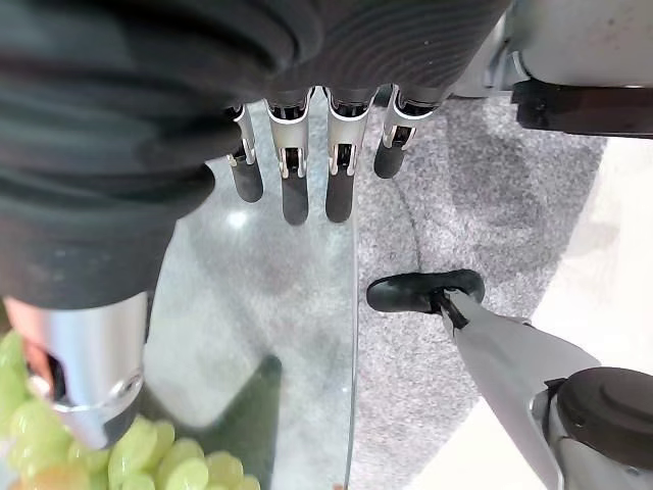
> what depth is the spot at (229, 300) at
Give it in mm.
645
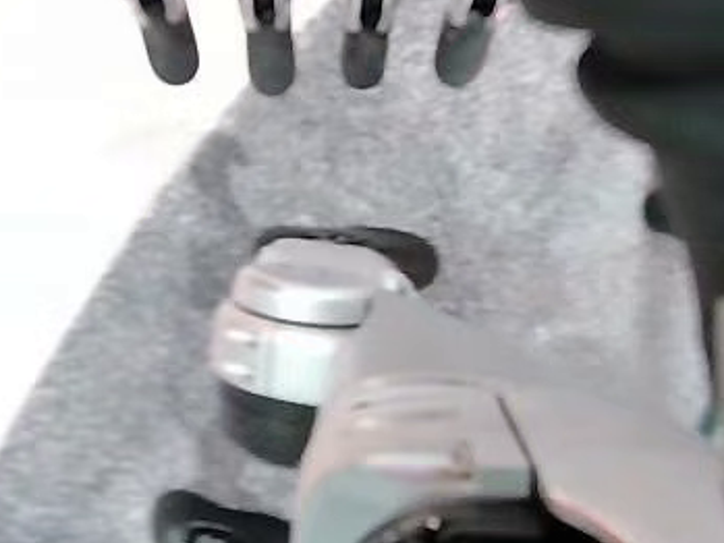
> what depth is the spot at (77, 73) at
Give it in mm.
644
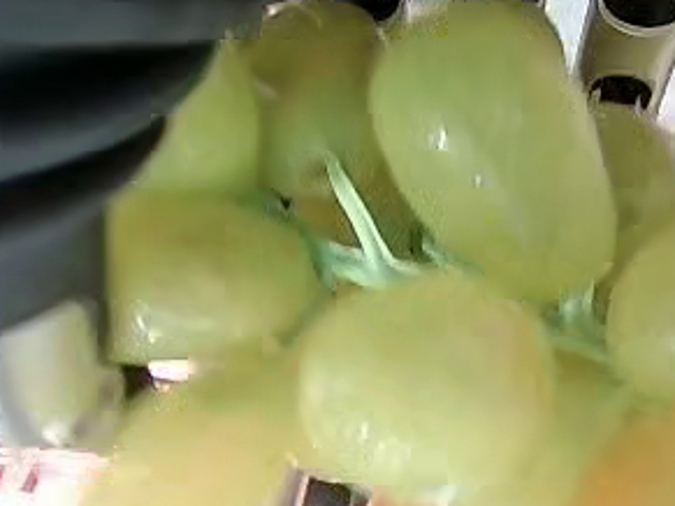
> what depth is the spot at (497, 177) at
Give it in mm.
74
